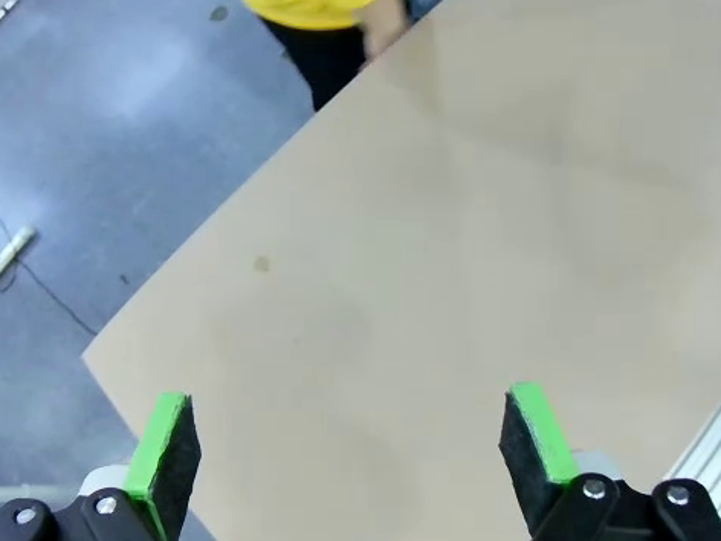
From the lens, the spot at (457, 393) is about 565 millimetres away.
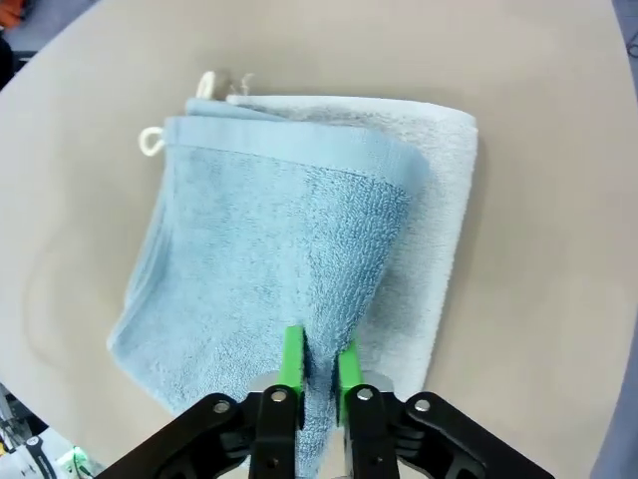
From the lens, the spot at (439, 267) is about 172 millimetres away.
